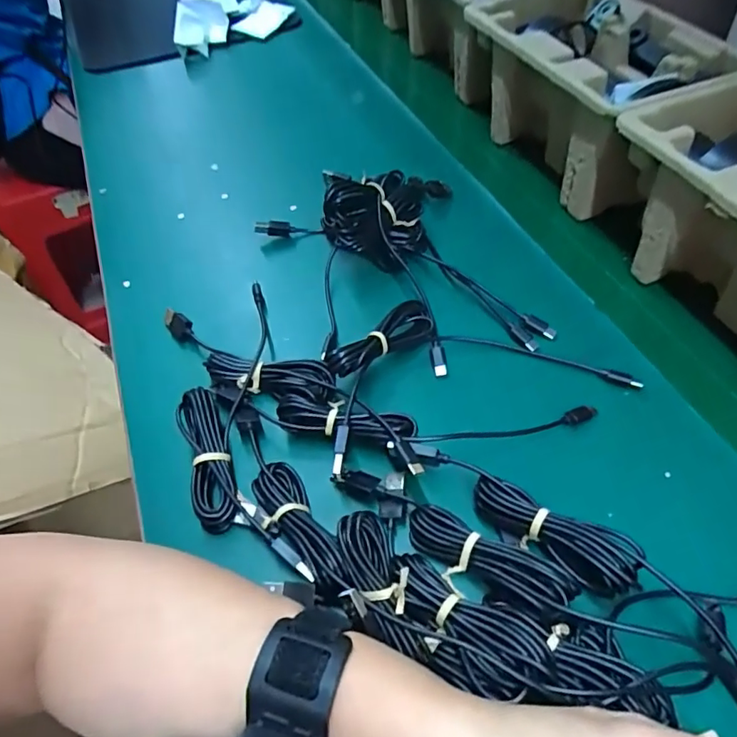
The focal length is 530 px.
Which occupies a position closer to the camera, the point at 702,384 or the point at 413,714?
the point at 413,714

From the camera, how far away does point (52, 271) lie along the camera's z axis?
3.811 feet

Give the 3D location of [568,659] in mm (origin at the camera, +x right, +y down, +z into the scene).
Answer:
(92, 134, 244)

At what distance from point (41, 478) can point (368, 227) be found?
0.299m

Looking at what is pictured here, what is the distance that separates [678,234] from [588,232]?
0.104 metres

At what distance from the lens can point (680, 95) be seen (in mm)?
380

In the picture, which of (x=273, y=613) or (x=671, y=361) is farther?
(x=671, y=361)

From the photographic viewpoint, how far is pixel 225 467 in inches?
12.67

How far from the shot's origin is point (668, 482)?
325 mm

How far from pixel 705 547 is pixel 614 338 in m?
0.140

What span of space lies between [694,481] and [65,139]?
1037mm

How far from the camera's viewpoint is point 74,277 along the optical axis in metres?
1.159

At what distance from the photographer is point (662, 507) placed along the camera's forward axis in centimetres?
32.5

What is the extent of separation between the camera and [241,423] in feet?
1.109

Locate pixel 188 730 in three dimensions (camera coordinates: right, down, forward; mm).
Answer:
(-72, 146, 214)

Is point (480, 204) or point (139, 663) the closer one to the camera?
point (139, 663)

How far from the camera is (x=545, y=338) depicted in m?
0.383

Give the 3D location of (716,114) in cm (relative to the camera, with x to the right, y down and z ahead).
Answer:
(26.4, -19.2, 40.2)

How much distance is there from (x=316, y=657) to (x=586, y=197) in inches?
16.29

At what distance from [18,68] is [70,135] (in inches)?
5.03

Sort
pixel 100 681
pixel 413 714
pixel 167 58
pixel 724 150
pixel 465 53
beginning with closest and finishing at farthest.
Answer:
1. pixel 413 714
2. pixel 100 681
3. pixel 724 150
4. pixel 465 53
5. pixel 167 58

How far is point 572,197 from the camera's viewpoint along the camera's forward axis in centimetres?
46.5

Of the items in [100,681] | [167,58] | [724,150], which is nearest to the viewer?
[100,681]
